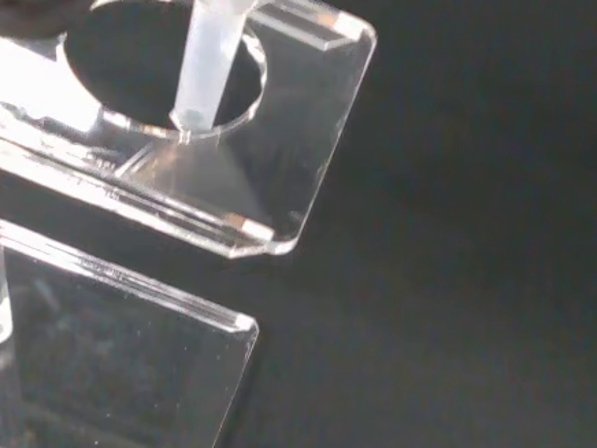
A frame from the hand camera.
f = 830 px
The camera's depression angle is 53°.
